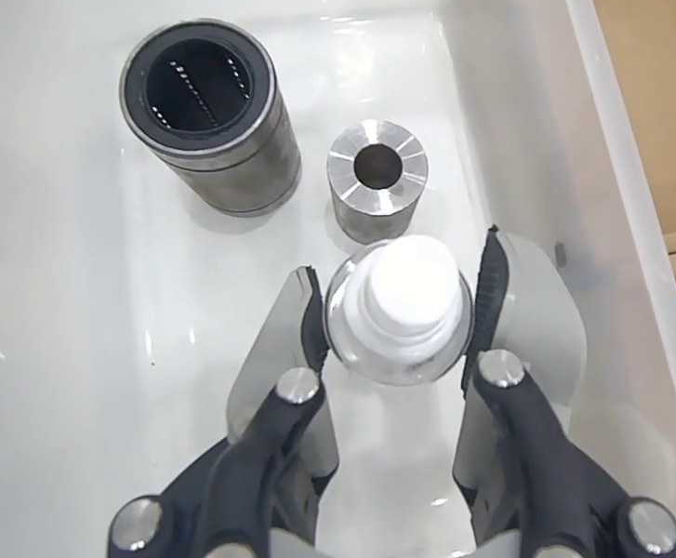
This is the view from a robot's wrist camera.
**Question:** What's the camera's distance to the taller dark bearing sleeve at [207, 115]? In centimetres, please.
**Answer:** 19.7 cm.

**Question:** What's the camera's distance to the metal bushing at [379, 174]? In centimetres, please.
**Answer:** 17.4 cm.

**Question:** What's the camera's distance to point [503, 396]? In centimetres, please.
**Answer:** 8.1 cm.

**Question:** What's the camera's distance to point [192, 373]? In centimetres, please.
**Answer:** 20.8 cm.

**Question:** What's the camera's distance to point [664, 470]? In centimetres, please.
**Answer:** 11.2 cm.

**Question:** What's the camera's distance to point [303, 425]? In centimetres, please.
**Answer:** 8.5 cm.

